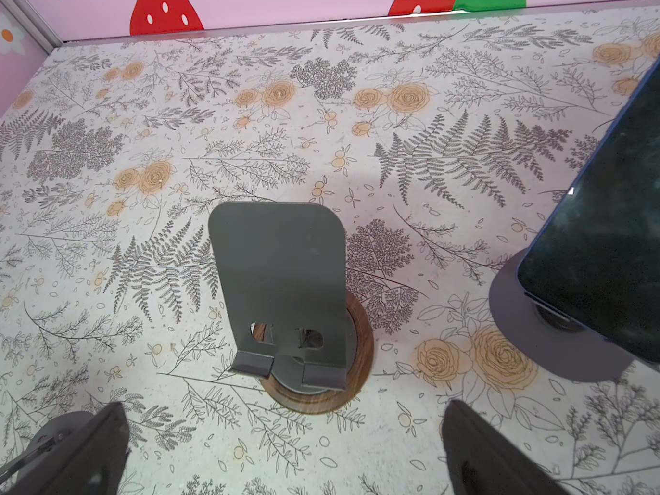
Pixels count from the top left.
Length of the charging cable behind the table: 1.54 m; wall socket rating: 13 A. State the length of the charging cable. The charging cable is 1.54 m long.
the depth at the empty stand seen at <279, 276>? ~0.162 m
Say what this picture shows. An empty grey device stand sits on a plant-patterned surface, with a dark-screened device on another stand to its right.
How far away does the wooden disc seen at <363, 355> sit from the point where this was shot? ~0.238 m
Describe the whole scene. A grey stand with a round wooden-edged base is in the middle of a pale surface printed with ferns, leaves and flowers. On the right, a device with a dark screen rests on a round-based stand, and part of another dark round object shows at the lower left. Two blurry dark gripper fingers reach in from the bottom, and a pink edge with red shapes runs along the top.
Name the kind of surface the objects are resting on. A tabletop with a botanical print
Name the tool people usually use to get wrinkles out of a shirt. A clothes iron
